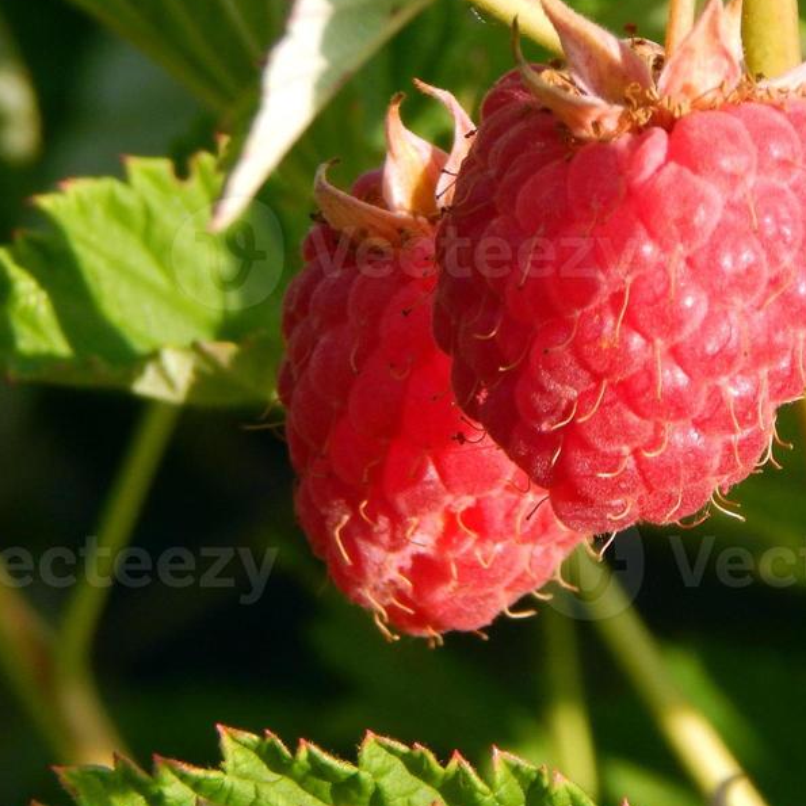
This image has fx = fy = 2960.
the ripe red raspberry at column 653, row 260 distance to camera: 5.1 in
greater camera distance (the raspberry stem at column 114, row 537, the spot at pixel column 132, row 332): the raspberry stem at column 114, row 537
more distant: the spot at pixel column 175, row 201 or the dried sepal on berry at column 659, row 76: the spot at pixel column 175, row 201
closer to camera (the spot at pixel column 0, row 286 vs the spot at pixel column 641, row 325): the spot at pixel column 641, row 325
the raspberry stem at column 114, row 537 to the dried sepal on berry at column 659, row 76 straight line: 3.1 in
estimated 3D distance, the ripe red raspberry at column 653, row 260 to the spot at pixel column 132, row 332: 1.7 in
